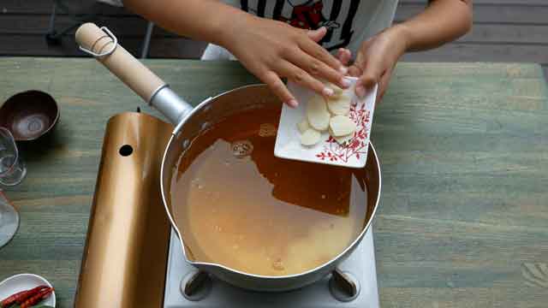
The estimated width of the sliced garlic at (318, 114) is 22mm.
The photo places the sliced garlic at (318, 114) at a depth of 725mm.
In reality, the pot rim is 197mm wide.
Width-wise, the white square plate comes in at 94mm.
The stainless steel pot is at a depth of 726mm.
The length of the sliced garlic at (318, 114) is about 35mm.
